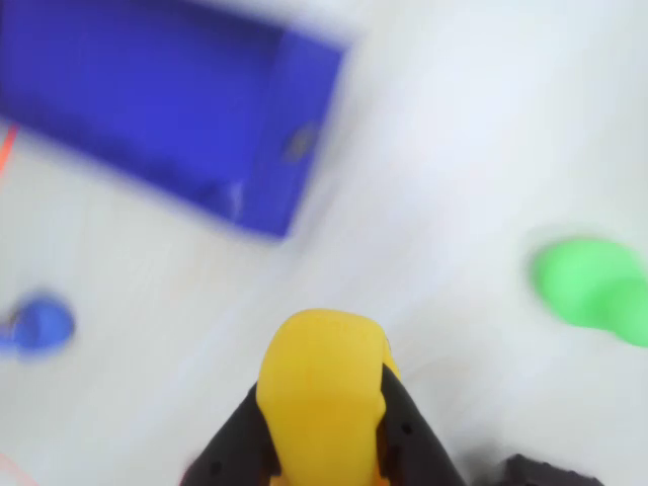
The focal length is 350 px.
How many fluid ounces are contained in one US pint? 16 fluid ounces
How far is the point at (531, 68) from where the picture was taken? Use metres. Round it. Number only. 0.21
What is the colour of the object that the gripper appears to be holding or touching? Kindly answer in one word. Yellow
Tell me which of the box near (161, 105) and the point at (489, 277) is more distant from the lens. box near (161, 105)
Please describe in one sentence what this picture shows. A blurry view of a pale surface shows a yellow object near black gripper fingers, a blue rectangular container, and smaller green and blue items.
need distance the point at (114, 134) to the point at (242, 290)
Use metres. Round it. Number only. 0.15
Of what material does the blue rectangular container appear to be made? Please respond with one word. Plastic
